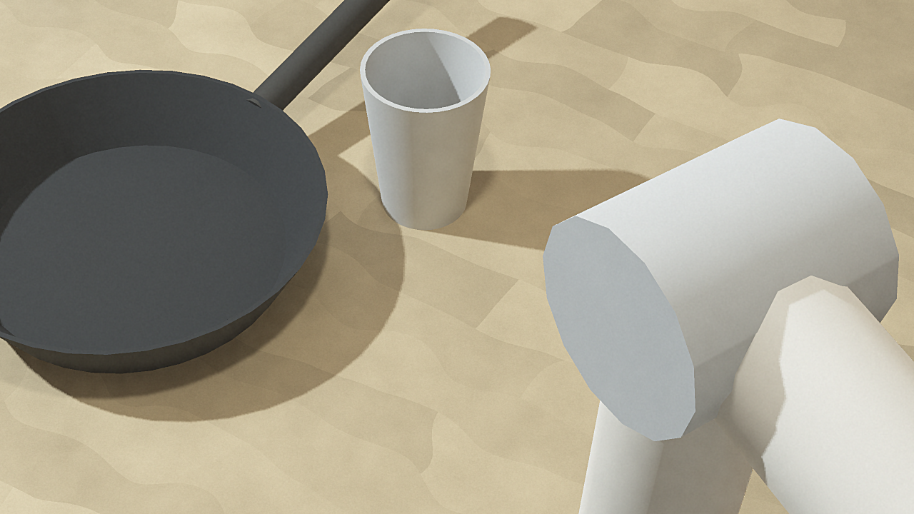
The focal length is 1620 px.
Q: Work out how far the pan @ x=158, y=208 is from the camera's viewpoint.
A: approx. 40.0 inches
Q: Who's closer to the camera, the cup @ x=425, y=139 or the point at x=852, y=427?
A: the point at x=852, y=427
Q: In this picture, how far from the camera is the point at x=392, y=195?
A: approx. 39.3 inches
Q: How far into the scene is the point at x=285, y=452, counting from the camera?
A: approx. 35.1 inches
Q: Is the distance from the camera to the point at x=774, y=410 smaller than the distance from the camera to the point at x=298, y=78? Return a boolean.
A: true
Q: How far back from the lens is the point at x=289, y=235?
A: approx. 39.2 inches
